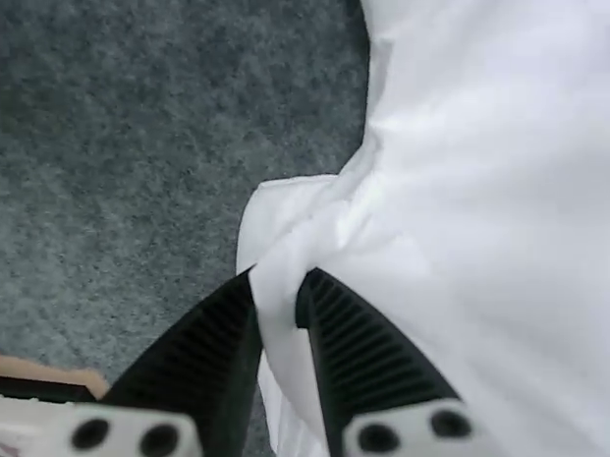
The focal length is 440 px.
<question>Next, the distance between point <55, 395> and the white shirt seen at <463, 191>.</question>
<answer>About 192 mm, straight-line.</answer>
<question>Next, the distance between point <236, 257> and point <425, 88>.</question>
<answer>About 90 mm, straight-line.</answer>
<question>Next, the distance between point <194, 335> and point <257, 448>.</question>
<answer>About 142 mm, straight-line.</answer>
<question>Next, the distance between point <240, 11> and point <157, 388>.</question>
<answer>About 107 mm, straight-line.</answer>
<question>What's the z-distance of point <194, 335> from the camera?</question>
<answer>Its depth is about 100 mm.</answer>
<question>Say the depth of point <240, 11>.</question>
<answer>Looks like 132 mm.</answer>
